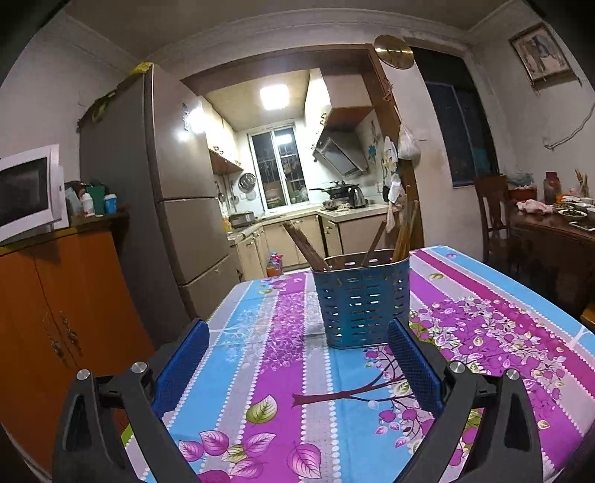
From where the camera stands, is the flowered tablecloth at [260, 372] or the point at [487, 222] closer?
flowered tablecloth at [260, 372]
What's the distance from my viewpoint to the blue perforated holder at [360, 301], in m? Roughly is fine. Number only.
0.3
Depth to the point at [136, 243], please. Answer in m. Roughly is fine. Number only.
0.8
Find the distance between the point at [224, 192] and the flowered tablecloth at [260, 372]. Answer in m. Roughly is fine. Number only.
3.4
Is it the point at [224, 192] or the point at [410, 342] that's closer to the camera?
point at [410, 342]
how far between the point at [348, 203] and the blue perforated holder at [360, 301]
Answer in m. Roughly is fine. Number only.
2.0
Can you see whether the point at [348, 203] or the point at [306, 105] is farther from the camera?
point at [306, 105]
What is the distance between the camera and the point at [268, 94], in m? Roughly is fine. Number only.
2.3
